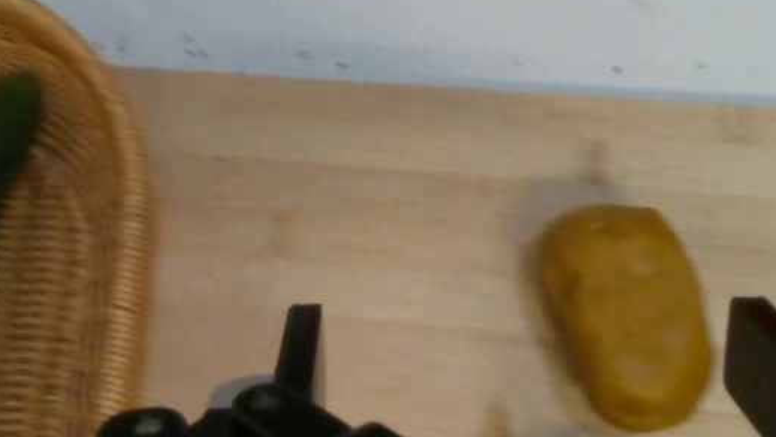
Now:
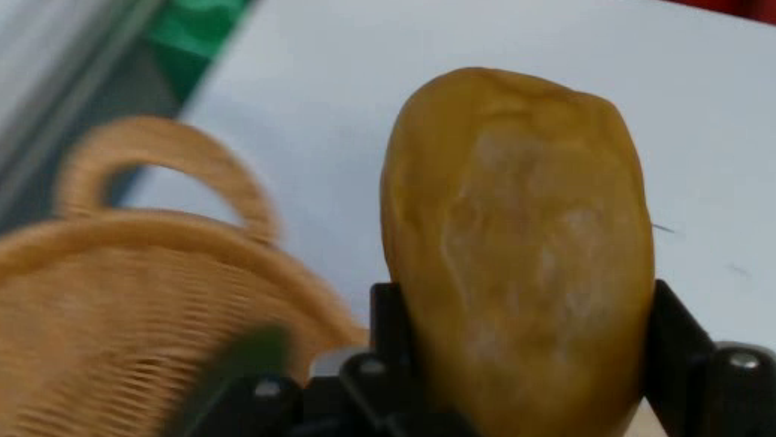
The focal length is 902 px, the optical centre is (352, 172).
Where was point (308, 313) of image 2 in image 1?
[49, 51]
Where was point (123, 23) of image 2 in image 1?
out of view
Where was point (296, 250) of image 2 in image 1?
[52, 9]
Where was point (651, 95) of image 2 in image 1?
out of view
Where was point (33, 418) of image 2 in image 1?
out of view
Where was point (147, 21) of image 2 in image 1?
out of view
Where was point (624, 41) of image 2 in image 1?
out of view
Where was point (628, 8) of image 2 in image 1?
out of view
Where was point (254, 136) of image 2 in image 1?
out of view
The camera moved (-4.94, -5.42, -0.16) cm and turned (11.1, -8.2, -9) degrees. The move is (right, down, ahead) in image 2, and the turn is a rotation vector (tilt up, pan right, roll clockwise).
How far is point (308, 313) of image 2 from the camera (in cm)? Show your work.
Same point in image 1: (49, 51)
Lens distortion: small
With the camera's turn undone = (49, 51) rotated by (-11.1, 8.2, 9) degrees = (197, 193)
Parallax in y = 193 - 313 = -120 px
Pixels from centre = 193 - 172 = 21 px
Depth = (focal length · move down - pixels from centre · move ahead) / parallax = (902 · (-5.42) - 21 · (-0.16)) / (-120) = (-4888.84 - (-3.36)) / (-120) = -4885.48 / (-120) = 40.7 cm
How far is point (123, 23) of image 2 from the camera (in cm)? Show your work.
Same point in image 1: out of view, so can't triangulate
Estimated depth ≈ 70.8 cm
